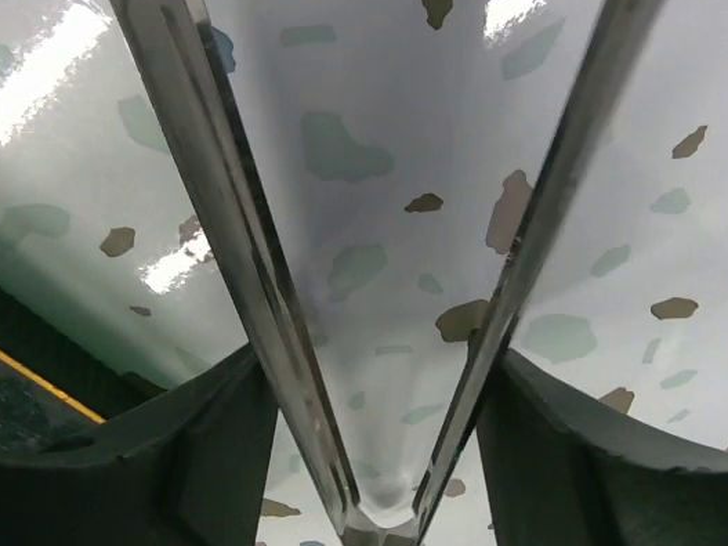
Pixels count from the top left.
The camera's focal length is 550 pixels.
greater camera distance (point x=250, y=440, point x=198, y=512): point x=250, y=440
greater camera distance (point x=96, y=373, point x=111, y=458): point x=96, y=373
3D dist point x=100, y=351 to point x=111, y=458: 96 mm
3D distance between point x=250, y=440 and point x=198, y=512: 33 mm
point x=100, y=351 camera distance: 149 mm
